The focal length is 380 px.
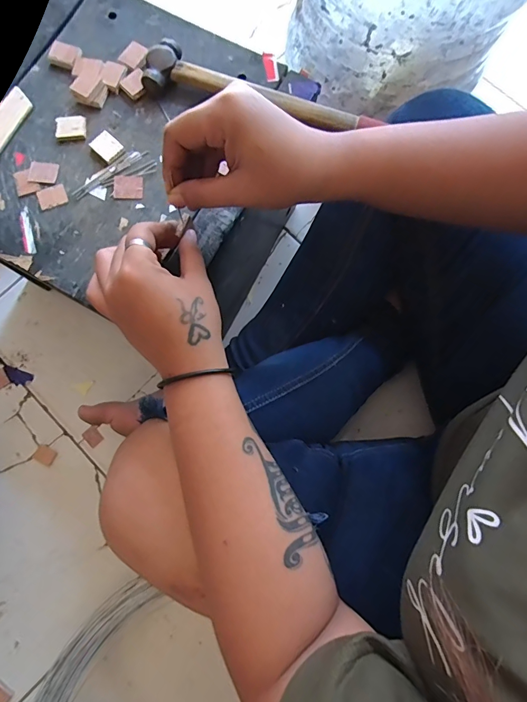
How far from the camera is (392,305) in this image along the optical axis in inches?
15.63

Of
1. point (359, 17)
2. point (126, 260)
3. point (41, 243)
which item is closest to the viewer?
point (126, 260)

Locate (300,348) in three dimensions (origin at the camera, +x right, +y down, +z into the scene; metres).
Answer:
(0.041, -0.003, 0.421)

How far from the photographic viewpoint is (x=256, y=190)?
24.5 cm

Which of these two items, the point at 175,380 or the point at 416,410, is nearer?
the point at 175,380

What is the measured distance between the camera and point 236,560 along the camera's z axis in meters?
0.23

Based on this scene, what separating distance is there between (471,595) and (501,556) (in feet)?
0.07

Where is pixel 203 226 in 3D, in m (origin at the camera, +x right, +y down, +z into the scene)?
(-0.051, -0.105, 0.323)

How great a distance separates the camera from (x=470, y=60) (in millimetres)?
395

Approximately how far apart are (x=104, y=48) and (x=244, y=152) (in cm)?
24.3

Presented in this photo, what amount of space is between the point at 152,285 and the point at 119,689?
1.663 feet

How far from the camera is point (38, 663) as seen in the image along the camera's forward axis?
0.45 meters

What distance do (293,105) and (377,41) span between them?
0.13 m

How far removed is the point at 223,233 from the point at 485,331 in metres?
0.27

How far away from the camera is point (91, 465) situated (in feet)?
1.60

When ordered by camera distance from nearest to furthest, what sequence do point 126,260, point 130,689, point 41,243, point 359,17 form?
1. point 126,260
2. point 41,243
3. point 359,17
4. point 130,689

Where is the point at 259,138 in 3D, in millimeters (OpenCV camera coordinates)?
(-2, -125, 225)

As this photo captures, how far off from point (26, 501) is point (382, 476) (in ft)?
1.43

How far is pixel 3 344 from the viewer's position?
1.684 ft

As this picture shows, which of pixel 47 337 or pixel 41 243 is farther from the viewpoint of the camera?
pixel 47 337

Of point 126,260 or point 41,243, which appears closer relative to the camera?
point 126,260

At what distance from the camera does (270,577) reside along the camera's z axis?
222 millimetres

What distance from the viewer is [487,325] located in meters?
0.37
